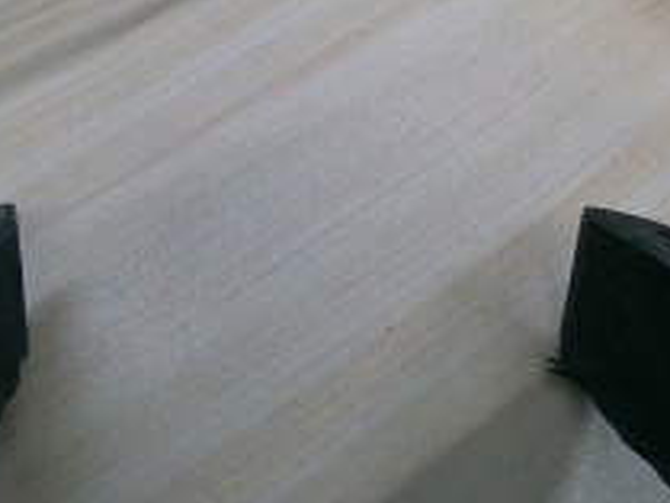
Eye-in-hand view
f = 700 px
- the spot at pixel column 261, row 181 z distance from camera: 11.9 cm
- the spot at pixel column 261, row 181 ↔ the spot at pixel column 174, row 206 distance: 1.6 cm
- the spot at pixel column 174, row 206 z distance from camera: 11.5 cm
